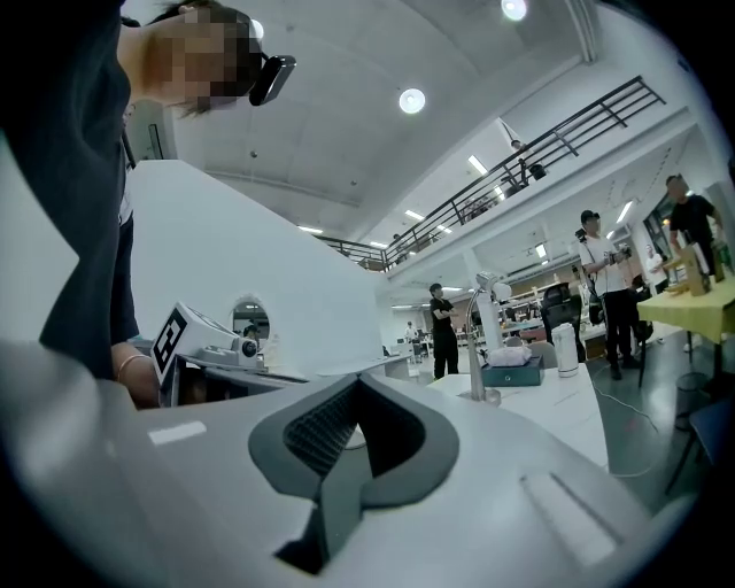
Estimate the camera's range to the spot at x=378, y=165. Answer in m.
roughly 4.63 m
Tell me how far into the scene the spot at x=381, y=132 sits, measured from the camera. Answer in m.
roughly 3.63 m
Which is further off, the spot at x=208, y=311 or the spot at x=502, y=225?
the spot at x=502, y=225
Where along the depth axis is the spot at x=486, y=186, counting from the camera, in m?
roughly 2.71 m
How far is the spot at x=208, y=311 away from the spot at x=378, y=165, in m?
roughly 5.53 m
